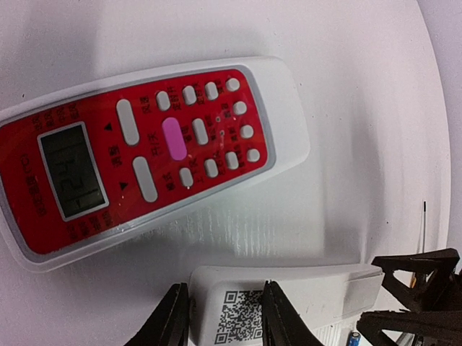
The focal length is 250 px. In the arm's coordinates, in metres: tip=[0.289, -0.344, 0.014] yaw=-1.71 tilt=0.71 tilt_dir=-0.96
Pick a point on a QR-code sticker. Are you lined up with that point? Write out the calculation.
QR-code sticker: pixel (238, 321)
Going straight down, the gripper lands at: (223, 295)
Offset right in the image ≈ 0.002 m
Offset up in the image ≈ -0.010 m
Image right, in the arm's axes = (cos(yaw), sin(yaw)) = (cos(-1.71), sin(-1.71)) = (-0.139, -0.990)
Image up, in the arm's axes = (-sin(yaw), cos(yaw)) = (0.990, -0.139)
Move = offset right * image right + offset up * image up = 0.002 * (-0.139, -0.990) + (-0.010) * (0.990, -0.139) = (-0.010, -0.001) m
Target = tip + move = (0.289, -0.344) + (-0.010, -0.001) = (0.279, -0.345) m
Distance to move = sqrt((-0.010)^2 + (-0.001)^2) = 0.010 m
Lined up (within 0.02 m)? 0.010 < 0.02, so yes
